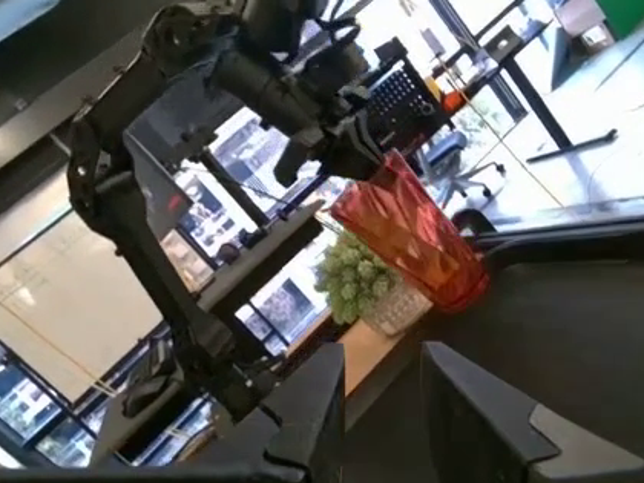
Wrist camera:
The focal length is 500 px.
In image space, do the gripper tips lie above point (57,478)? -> Yes.
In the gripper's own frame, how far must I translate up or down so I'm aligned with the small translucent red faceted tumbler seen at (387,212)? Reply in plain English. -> The gripper's vertical error to the small translucent red faceted tumbler seen at (387,212), expressed in its own frame, is 56mm down.
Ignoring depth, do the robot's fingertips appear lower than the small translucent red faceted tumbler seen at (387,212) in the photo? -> Yes.
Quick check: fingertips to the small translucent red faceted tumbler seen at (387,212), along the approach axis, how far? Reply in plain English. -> Along the gripper's pointing direction, the small translucent red faceted tumbler seen at (387,212) lies ahead of the fingertips by 381mm.
